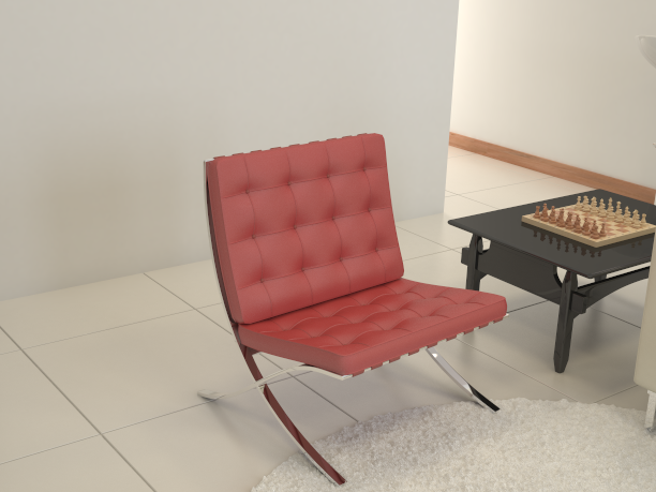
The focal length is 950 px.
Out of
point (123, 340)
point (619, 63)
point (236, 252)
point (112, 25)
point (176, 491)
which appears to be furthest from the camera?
point (619, 63)

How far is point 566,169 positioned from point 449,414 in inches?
127

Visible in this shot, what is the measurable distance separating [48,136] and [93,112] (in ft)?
0.68

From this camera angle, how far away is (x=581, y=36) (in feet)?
18.5

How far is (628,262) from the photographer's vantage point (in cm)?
324

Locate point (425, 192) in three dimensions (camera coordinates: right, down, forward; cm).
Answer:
(52, -29, 504)

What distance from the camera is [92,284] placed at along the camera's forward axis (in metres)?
4.02

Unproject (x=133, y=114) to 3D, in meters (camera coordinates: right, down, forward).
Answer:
(-0.80, -0.54, 3.92)

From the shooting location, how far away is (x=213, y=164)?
2.81 m

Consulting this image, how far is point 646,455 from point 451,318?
73 cm

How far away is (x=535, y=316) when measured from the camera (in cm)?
384

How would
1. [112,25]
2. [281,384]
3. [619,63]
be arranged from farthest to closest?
[619,63] → [112,25] → [281,384]

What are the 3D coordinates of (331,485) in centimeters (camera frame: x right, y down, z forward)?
(1, 66, 263)

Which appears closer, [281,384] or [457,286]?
[281,384]

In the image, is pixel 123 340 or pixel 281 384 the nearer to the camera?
pixel 281 384

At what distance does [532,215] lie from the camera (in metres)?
3.65

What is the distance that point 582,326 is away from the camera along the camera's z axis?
3.76 meters

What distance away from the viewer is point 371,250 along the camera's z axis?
3.19 m

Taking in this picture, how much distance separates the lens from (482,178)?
5.89 metres

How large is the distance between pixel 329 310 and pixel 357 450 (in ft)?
1.49

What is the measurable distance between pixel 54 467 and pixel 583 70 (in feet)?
13.5

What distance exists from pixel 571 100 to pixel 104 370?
11.9 ft

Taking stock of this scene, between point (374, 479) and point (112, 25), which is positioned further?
point (112, 25)
